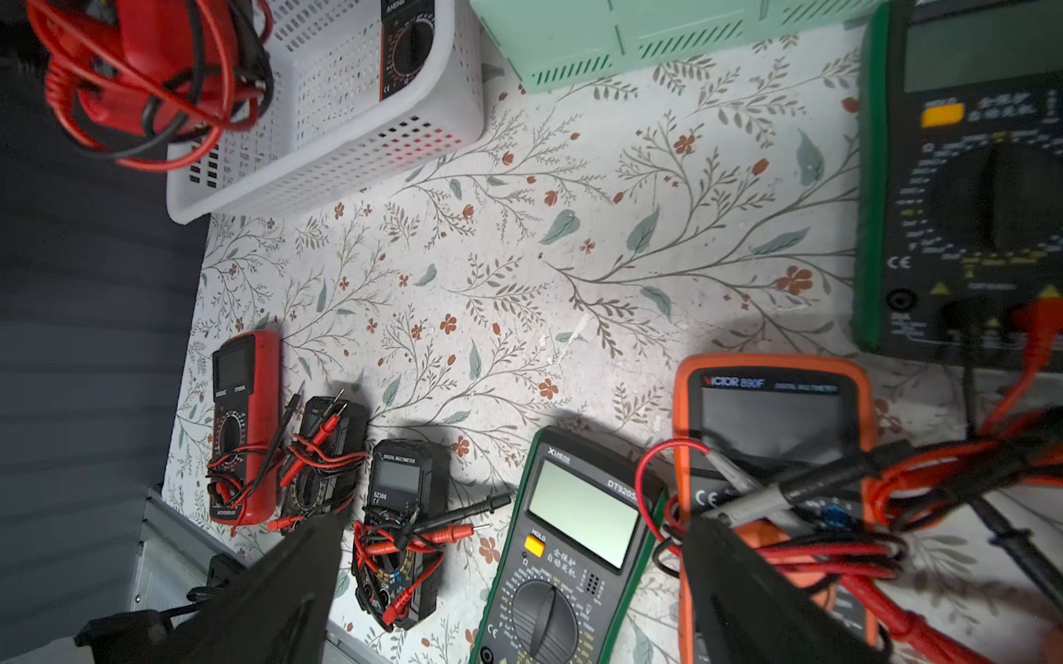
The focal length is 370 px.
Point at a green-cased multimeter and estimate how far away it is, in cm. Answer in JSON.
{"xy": [577, 540], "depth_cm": 23.5}
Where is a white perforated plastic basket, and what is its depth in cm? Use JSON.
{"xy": [334, 139], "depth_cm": 26.7}
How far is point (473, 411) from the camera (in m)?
0.312
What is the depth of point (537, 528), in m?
0.248
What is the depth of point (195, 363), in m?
0.529
